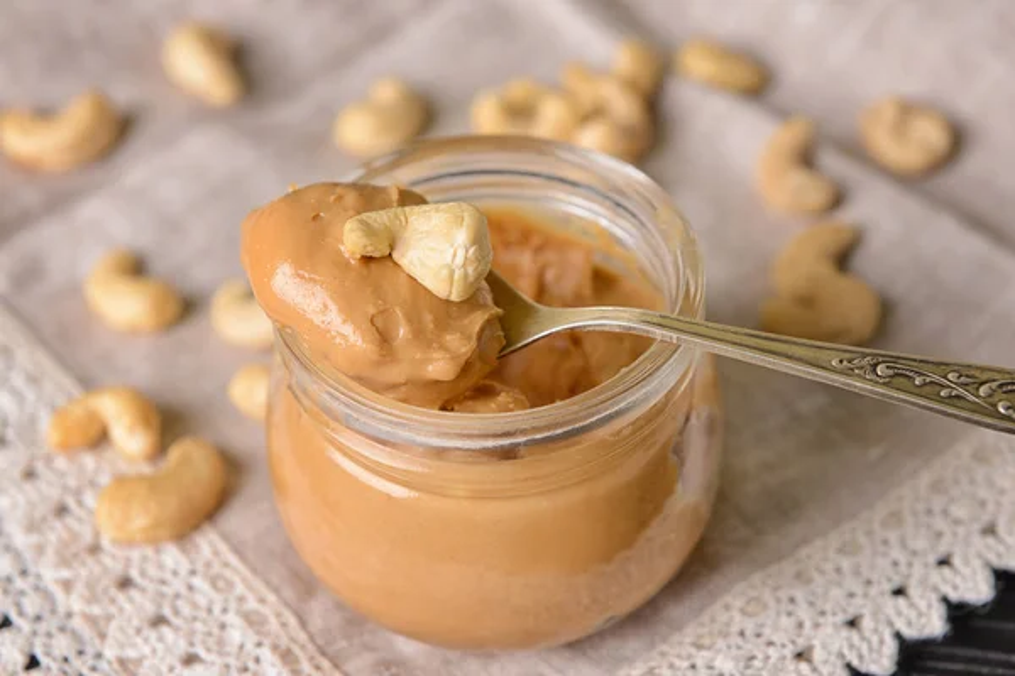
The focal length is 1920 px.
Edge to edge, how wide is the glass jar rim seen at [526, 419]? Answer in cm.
About 7 cm
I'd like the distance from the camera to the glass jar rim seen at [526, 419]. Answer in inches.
About 12 in
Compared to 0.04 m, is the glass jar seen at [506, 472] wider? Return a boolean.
True
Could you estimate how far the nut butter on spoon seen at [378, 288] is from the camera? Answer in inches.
About 12 in
